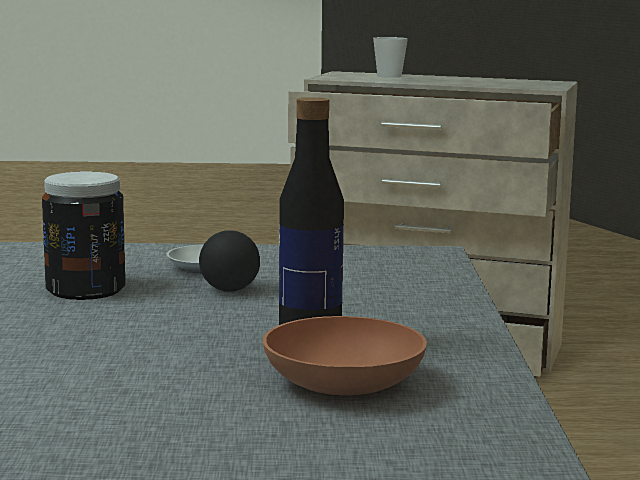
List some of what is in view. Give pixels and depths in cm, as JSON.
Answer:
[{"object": "ball", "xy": [229, 260], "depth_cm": 127.8}, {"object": "bottle", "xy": [311, 222], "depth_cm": 109.1}]

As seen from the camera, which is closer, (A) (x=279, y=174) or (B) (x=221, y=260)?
(B) (x=221, y=260)

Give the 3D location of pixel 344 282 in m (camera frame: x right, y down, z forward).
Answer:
(0.028, 0.048, 1.357)

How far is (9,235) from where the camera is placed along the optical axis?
4239 mm

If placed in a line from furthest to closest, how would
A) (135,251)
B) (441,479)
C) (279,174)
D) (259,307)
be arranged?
(279,174)
(135,251)
(259,307)
(441,479)

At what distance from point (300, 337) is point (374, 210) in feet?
6.152

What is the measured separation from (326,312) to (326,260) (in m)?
0.050

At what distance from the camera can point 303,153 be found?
109.3 centimetres

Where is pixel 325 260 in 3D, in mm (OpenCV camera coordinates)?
(5, 19, 1103)

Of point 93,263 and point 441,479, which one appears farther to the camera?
point 93,263

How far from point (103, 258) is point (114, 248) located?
1.7 centimetres

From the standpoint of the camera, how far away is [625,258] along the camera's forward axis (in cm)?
402.9

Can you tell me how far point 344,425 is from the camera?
0.943 m

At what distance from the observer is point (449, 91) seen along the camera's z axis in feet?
10.067

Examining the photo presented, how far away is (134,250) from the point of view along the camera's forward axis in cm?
149.1

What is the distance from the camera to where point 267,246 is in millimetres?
1520

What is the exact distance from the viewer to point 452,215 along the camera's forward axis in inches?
113.55

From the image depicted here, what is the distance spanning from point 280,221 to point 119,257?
252 mm
